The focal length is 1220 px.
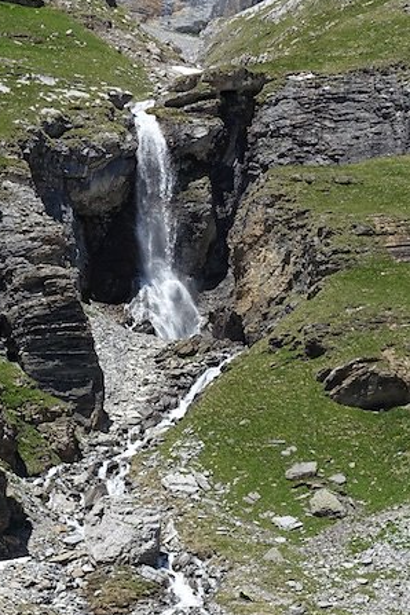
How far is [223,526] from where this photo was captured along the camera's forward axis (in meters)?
39.7

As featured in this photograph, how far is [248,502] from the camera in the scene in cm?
4101

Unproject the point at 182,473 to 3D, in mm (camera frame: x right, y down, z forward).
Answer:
(-809, 5910, 43279)

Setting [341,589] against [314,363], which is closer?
[341,589]

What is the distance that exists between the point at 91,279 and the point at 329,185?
13.3 metres

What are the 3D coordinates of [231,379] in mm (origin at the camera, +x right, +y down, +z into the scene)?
(1090, 2905, 49619)

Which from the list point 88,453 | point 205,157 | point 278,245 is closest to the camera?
point 88,453

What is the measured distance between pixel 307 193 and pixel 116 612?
29.7 metres

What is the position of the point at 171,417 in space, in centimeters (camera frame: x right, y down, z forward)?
(-139, 455, 5052)

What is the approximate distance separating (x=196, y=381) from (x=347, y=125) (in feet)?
66.2

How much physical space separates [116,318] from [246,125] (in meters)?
15.0

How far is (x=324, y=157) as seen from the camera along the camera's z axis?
6543cm

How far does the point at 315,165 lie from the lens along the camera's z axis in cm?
6385

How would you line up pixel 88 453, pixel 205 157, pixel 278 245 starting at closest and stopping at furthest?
pixel 88 453, pixel 278 245, pixel 205 157

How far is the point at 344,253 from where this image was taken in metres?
54.5

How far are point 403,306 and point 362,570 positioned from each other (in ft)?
53.1

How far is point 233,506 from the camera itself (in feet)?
134

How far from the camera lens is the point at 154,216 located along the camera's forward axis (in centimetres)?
6691

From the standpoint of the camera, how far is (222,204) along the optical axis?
220 feet

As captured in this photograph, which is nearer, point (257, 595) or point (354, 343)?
point (257, 595)

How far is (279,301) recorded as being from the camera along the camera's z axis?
55.7 meters

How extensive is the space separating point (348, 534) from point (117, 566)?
746 centimetres

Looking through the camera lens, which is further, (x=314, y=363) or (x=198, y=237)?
(x=198, y=237)
